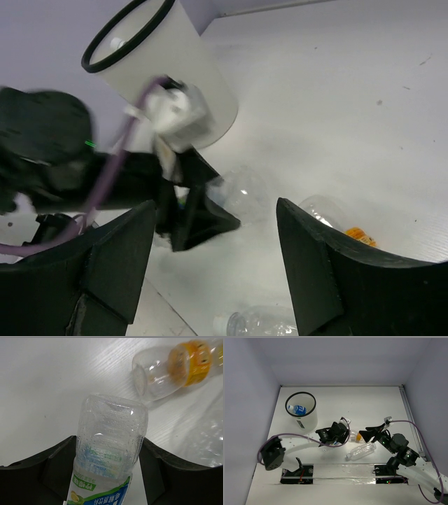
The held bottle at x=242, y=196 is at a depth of 448 mm.
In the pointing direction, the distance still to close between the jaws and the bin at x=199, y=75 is 336 mm.
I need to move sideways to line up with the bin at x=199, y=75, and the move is 36 mm left.
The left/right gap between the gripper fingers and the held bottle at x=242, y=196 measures 33 mm right.
